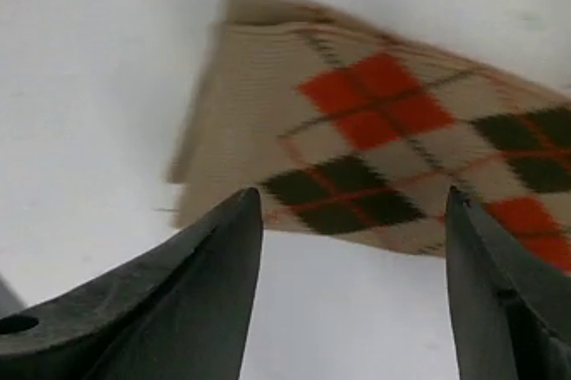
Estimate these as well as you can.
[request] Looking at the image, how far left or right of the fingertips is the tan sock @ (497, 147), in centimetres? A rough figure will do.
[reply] My estimate is 5 centimetres right.
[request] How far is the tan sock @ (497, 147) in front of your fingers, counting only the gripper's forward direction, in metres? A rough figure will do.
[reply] Estimated 0.06 metres.
